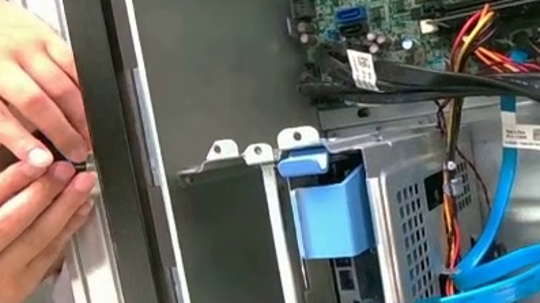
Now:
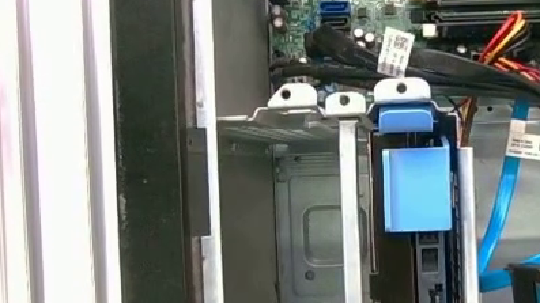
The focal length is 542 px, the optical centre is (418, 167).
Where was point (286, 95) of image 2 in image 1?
[217, 150]
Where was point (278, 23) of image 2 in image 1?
[304, 39]
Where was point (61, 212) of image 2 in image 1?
hidden
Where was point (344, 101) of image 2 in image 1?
[260, 150]
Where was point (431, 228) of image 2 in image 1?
[341, 255]
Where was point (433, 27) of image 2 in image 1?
[430, 22]
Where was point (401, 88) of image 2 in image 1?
[297, 136]
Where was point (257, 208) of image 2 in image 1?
hidden
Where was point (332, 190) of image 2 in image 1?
hidden
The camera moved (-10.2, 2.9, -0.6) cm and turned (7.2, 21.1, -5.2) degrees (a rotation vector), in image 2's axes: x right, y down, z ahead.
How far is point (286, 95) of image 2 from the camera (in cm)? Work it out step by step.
In image 1: (217, 150)
Lens distortion: small
With the camera's turn undone = (217, 150) rotated by (-7.2, -21.1, 5.2) degrees = (-61, 190)
Disparity in x = -61 − 286 = -347 px
Pixels from centre = -61 − 418 = -479 px
Depth = (focal length × move right − pixels from centre × move ahead) / disparity = (542 × (-10.2) − (-479) × (-0.6)) / (-347) = (-5528.4 − 287.4) / (-347) = -5815.8 / (-347) = 16.8 cm
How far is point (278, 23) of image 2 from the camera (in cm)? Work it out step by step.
In image 1: (304, 39)
Lens distortion: small
With the camera's turn undone = (304, 39) rotated by (-7.2, -21.1, 5.2) degrees = (84, 74)
Disparity in x = 84 − 278 = -194 px
Pixels from centre = 84 − 418 = -334 px
Depth = (focal length × move right − pixels from centre × move ahead) / disparity = (542 × (-10.2) − (-334) × (-0.6)) / (-194) = (-5528.4 − 200.4) / (-194) = -5728.8 / (-194) = 29.5 cm
